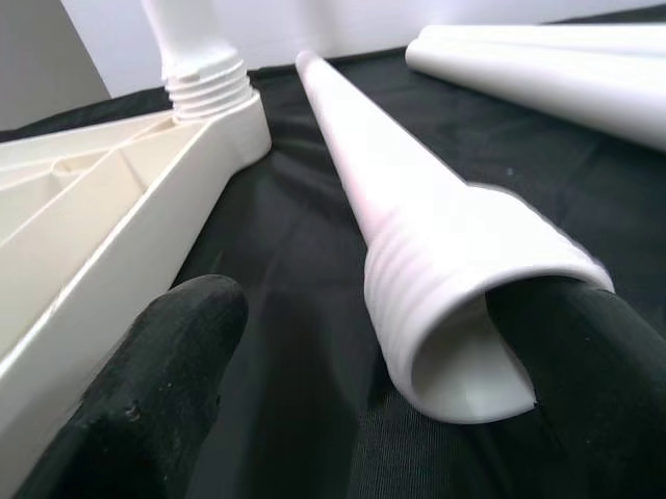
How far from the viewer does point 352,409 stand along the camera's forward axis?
121 mm

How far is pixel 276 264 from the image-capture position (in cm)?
19.5

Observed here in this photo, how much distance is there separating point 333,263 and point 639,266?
11.3 centimetres

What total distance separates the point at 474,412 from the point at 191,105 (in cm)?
24.5

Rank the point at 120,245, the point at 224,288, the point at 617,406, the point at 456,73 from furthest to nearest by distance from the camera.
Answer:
1. the point at 456,73
2. the point at 120,245
3. the point at 224,288
4. the point at 617,406

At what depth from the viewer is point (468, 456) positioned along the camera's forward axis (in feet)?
0.331

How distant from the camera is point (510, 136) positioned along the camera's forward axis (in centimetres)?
25.2

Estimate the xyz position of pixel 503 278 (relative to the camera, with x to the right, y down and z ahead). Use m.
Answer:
(0.028, 0.006, 0.070)

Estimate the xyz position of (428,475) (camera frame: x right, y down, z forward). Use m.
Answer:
(0.022, 0.055, 0.100)

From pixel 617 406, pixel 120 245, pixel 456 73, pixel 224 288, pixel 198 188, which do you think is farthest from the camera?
pixel 456 73

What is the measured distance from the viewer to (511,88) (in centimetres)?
27.3

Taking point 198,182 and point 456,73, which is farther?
point 456,73

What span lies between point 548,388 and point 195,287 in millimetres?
71

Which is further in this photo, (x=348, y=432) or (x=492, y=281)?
(x=348, y=432)

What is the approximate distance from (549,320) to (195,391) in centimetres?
6.3

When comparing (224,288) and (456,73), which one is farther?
(456,73)

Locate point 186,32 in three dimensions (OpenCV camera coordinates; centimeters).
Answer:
(-8.9, -12.8, 25.0)

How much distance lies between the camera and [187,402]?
0.223ft

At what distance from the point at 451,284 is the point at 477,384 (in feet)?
0.127

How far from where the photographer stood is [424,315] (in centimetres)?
7.5

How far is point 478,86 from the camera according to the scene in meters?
0.319

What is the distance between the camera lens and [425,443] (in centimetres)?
10.6
